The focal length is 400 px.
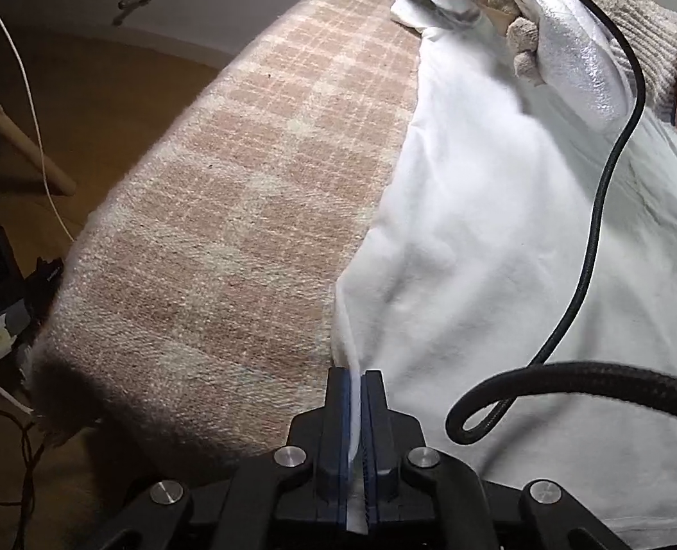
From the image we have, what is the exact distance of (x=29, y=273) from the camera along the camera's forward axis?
415 mm

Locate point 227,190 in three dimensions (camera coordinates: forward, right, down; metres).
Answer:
(0.151, -0.045, -0.034)

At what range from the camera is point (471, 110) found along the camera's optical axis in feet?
0.707

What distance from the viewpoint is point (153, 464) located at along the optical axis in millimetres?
124

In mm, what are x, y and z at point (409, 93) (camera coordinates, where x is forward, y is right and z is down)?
(214, 42, -108)

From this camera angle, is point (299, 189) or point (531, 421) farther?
point (299, 189)

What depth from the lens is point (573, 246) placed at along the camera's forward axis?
17.8cm

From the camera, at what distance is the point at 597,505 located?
116mm

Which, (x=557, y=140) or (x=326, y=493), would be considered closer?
(x=326, y=493)

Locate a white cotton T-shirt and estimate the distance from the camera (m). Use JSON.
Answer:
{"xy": [523, 230], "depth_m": 0.172}

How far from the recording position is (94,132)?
1.783 ft

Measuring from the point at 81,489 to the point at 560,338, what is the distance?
0.467 metres

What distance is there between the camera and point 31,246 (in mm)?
430

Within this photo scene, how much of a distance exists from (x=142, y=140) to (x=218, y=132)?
0.505 m

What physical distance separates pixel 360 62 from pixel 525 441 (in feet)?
0.732

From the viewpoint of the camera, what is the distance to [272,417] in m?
0.118

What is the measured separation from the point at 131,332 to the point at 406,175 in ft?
0.429

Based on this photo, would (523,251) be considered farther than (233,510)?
Yes
